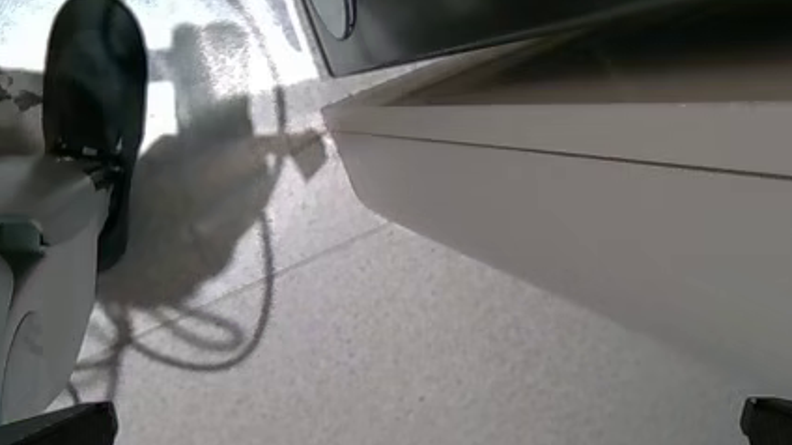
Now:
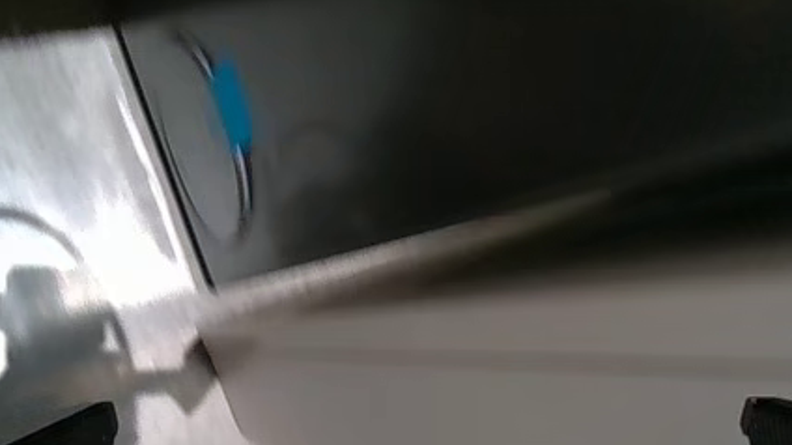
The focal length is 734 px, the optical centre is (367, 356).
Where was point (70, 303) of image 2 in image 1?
[220, 92]
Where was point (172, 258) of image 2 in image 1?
[299, 50]
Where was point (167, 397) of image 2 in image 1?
[296, 166]
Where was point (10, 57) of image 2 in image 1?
out of view
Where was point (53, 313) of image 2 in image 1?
[208, 100]
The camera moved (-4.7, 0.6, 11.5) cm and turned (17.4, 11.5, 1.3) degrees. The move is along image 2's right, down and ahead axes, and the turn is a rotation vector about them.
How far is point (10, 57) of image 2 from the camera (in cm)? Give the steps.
Same point in image 1: out of view, so can't triangulate
Estimated depth ~ 43.5 cm
